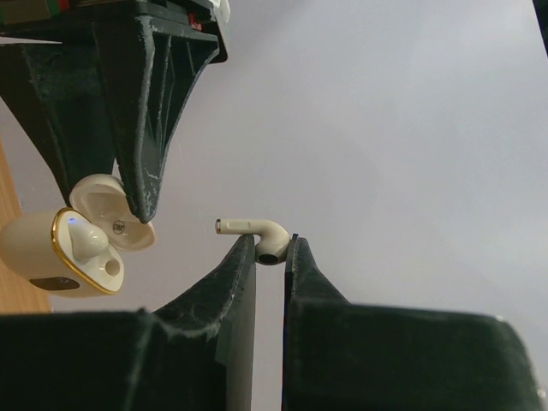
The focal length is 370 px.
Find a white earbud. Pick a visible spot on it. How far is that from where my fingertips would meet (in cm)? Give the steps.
Where the fingertips would meet: pixel (266, 248), depth ≈ 14.9 cm
White earbud: pixel (89, 239), depth ≈ 14.4 cm
Forward = object depth − fingertip depth = 14.4 − 14.9 = -0.5 cm
Right of the fingertips ≈ -7.0 cm
Down from the fingertips ≈ -0.4 cm
Straight-line distance = √(forward² + right² + down²) = √((-0.5)² + (-7.0)² + (-0.4)²) = 7.0 cm
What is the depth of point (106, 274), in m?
0.163
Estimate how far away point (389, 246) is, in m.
0.604
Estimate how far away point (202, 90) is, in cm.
57.0
